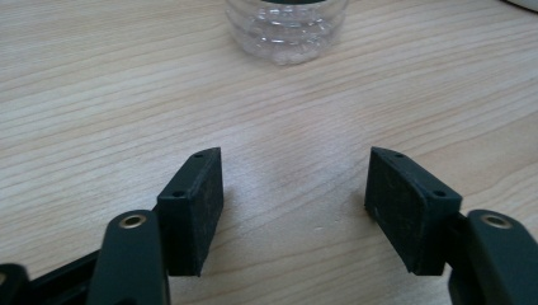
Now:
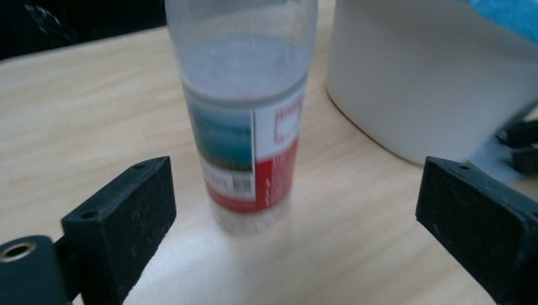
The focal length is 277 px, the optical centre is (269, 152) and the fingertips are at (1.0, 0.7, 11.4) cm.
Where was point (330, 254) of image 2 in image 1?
[395, 99]
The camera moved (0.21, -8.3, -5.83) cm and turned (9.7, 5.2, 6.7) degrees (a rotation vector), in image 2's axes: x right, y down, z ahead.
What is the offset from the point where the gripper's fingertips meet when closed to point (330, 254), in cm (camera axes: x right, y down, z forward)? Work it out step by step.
Match in image 1: (395, 99)
Lens distortion: small
Without the rotation = (395, 99) rotated by (-9.7, -5.2, -6.7) degrees = (360, 135)
Shift in y = 135 - 254 = -119 px
Pixels from centre = 135 - 152 = -17 px
Depth = (focal length · move down - pixels from centre · move ahead) / shift = (277 · (-8.3) - (-17) · (-5.83)) / (-119) = (-2299.1 - 99.11) / (-119) = -2398.21 / (-119) = 20.2 cm
Right of the camera = (x - centre x) · depth / focal length = (330 - 269) · 20.2 / 277 = 4.4 cm
Down from the camera = (y - centre y) · depth / focal length = (254 - 152) · 20.2 / 277 = 7.4 cm
Offset = (right, down, depth) - fingertips = (4.4, 7.4, 20.2) - (1.0, 0.7, 11.4) = (3.4, 6.7, 8.8) cm
If I closed now, would that point be between the fingertips? no
